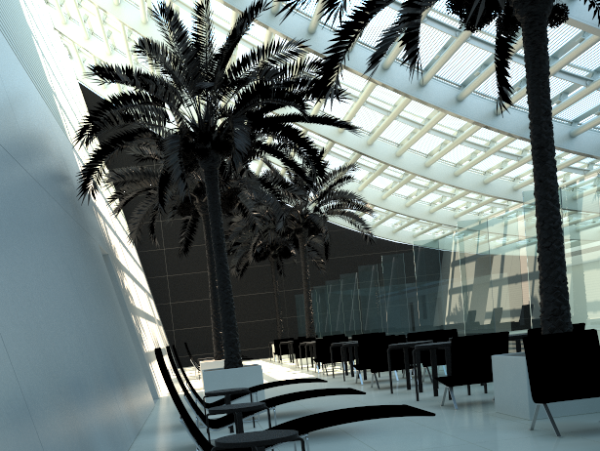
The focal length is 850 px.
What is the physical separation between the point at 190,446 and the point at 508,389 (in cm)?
353

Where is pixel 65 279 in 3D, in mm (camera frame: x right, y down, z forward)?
(-2601, 569, 9452)

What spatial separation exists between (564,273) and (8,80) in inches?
276

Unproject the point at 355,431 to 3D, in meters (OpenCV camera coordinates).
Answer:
(0.63, 2.20, 9.12)

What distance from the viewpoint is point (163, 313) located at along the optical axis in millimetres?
38814

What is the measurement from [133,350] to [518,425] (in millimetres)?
8839

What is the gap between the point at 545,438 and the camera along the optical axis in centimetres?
740

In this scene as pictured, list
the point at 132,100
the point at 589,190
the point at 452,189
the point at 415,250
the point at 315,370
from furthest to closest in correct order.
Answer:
1. the point at 452,189
2. the point at 315,370
3. the point at 415,250
4. the point at 132,100
5. the point at 589,190

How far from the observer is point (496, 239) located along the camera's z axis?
14.4 meters

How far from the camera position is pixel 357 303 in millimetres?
25888

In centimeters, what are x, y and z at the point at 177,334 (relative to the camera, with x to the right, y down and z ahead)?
(-559, 483, 3877)

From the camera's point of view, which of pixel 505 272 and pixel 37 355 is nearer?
pixel 37 355

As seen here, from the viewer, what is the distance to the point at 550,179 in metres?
9.57

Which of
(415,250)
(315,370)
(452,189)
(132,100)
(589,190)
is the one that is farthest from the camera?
(452,189)

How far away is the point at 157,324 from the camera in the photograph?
33.8 meters

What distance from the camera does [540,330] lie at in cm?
1055

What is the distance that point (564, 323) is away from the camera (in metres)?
9.33

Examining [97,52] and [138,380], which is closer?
[138,380]

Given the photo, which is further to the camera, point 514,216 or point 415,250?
point 415,250

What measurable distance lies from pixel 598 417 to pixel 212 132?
8503 millimetres

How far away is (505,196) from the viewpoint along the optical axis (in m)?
28.1

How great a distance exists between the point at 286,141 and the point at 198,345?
78.6ft

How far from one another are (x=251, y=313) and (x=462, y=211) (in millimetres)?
11188
